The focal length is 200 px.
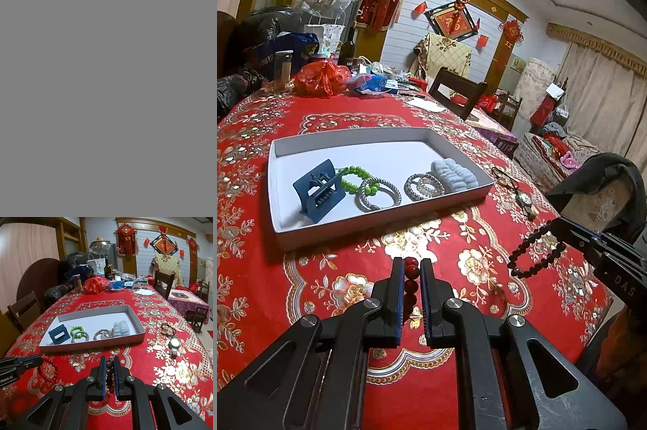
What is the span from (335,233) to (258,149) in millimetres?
273

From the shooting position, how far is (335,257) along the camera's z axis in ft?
0.637

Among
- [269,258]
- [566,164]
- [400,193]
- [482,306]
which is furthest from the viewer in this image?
[566,164]

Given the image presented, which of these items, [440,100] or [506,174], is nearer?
[506,174]

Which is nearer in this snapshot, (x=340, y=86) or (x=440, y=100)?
(x=340, y=86)

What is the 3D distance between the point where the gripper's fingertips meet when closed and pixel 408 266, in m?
0.006

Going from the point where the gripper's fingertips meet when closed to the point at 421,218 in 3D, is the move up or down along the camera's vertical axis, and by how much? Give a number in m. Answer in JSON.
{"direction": "up", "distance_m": 0.031}

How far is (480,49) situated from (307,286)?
11.941 ft

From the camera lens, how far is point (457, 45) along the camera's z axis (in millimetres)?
2178

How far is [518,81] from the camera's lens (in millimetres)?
2967

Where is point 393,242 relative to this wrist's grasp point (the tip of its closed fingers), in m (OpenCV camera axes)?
(-0.031, -0.003, 0.104)

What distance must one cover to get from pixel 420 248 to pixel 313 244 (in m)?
0.125

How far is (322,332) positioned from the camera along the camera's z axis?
6.1cm

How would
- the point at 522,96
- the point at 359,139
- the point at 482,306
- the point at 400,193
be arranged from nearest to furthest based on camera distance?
the point at 482,306 < the point at 400,193 < the point at 359,139 < the point at 522,96

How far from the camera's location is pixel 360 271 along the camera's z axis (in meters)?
0.195

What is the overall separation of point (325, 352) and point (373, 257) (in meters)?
0.154

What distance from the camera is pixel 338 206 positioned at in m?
0.239

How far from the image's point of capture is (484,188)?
331mm

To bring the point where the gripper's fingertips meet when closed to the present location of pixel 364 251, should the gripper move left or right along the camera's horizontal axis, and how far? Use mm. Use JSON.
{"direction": "left", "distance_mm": 59}

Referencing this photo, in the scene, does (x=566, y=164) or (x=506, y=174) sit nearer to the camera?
(x=506, y=174)

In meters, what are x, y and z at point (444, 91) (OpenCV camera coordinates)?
(0.225, -1.803, 2.616)

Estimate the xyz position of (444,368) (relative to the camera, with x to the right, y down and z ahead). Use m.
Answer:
(0.016, 0.142, 0.149)

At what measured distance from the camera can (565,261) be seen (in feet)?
1.053

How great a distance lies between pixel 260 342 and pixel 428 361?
0.154m

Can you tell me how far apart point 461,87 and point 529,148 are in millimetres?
2175

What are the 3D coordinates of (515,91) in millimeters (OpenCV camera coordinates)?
(1580, -2231, 3024)

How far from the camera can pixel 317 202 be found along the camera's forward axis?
0.697 feet
